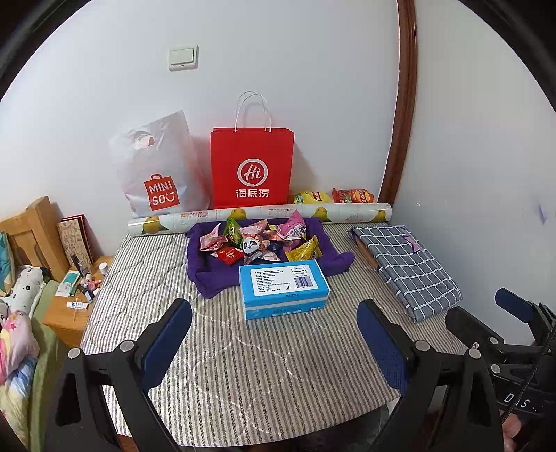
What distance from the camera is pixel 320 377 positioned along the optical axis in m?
0.285

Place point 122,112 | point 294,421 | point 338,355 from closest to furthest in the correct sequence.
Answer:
1. point 294,421
2. point 338,355
3. point 122,112

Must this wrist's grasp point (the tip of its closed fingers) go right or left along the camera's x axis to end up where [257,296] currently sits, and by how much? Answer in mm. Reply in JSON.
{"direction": "left", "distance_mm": 28}

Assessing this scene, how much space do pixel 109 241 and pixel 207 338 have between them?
27.06 inches

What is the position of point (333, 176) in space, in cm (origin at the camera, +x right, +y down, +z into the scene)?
(22.4, -24.6, 76.4)

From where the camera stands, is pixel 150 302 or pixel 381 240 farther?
pixel 381 240

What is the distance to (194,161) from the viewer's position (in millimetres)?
536

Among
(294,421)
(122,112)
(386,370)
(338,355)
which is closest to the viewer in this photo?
(386,370)

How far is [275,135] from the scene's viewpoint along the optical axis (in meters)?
0.518

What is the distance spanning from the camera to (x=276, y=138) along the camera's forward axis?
0.525 m

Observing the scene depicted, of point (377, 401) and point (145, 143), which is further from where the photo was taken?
point (145, 143)

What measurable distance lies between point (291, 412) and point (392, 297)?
0.337 m

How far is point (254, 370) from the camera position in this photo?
29.0cm

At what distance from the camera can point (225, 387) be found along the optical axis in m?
0.261

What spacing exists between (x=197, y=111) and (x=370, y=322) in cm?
67.6

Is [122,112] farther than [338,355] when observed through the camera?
Yes

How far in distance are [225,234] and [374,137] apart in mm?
666

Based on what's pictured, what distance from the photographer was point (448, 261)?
0.548 meters

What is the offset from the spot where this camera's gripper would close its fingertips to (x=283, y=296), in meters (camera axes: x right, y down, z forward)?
(0.015, 0.060, 0.224)

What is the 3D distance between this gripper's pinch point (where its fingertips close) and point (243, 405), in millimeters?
235

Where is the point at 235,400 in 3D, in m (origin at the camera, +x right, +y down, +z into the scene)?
(-0.058, 0.233, 0.245)

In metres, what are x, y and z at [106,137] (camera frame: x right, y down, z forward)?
(-0.554, -0.341, 0.481)

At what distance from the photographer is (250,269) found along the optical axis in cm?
39.5

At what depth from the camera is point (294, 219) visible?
0.551 m

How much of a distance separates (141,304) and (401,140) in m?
0.994

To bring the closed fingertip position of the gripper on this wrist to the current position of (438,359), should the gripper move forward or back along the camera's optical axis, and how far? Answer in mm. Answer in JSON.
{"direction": "back", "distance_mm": 76}

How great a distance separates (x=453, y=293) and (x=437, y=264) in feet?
0.381
